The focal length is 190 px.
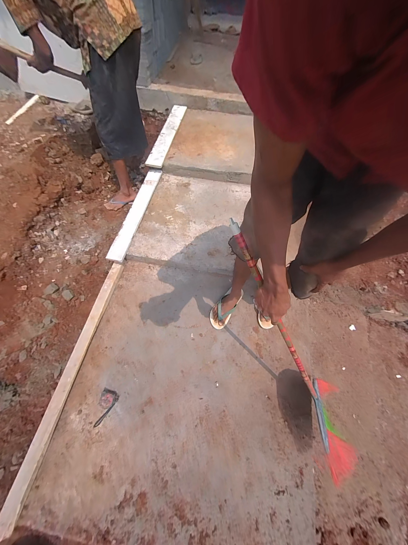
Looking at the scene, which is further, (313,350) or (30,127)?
(30,127)

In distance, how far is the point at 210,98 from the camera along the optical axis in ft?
5.433

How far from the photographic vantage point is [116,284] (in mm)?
1165

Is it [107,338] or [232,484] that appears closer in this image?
[232,484]

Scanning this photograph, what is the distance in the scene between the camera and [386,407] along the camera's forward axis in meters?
1.176

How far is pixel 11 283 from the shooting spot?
1202mm

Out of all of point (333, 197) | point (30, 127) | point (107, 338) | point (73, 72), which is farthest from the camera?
point (30, 127)

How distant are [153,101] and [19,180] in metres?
1.324

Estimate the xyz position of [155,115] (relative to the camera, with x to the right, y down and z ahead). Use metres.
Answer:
(-0.466, -1.496, 1.793)

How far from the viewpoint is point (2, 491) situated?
842 millimetres

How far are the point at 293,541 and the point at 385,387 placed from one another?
40.01 inches

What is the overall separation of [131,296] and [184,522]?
3.335 ft

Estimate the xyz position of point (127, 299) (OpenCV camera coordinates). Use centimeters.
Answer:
(-46.5, 16.4, 113.5)

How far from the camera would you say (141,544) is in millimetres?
741

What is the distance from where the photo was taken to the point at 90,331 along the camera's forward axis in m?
1.019

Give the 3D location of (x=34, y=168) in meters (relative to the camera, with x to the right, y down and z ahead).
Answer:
(-1.376, -0.841, 1.523)

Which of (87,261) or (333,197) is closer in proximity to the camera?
(333,197)

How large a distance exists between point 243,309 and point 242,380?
36.6 cm

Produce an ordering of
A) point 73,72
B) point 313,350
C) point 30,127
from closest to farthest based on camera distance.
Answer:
point 313,350 → point 73,72 → point 30,127

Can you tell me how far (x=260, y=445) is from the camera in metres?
0.874

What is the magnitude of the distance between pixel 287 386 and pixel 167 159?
1666 mm

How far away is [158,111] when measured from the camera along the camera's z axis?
1770 millimetres

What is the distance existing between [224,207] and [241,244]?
0.953 m
